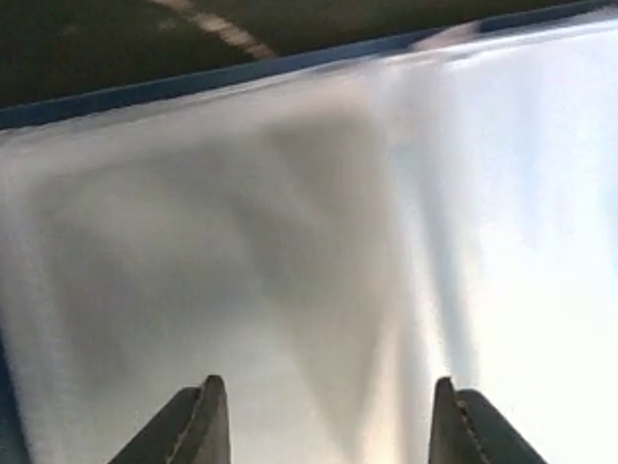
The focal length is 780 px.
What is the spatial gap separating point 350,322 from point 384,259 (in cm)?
1.3

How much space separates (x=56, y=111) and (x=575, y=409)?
0.112 metres

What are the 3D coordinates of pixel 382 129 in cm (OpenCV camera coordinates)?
(1.3, -1.8, 13.1)

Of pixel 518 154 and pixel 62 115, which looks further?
pixel 518 154

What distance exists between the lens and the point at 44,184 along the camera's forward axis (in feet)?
0.366

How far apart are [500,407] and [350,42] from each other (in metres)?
0.071

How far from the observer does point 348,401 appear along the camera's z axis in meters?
0.128

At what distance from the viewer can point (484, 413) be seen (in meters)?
0.082

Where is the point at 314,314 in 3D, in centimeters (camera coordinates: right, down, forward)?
(0.1, 1.3, 12.6)

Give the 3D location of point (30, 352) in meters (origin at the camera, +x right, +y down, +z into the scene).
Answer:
(-0.040, 0.017, 0.115)

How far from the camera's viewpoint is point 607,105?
0.492 ft

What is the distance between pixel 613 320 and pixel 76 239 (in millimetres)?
105

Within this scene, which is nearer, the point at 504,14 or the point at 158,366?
the point at 158,366

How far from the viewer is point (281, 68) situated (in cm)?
12.5

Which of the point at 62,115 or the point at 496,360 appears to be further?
the point at 496,360

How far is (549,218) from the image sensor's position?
0.146m

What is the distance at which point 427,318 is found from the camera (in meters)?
0.132

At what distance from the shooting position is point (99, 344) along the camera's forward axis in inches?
4.65

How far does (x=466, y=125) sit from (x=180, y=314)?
6.0cm

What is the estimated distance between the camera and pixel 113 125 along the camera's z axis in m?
0.115

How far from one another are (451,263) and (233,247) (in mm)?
40
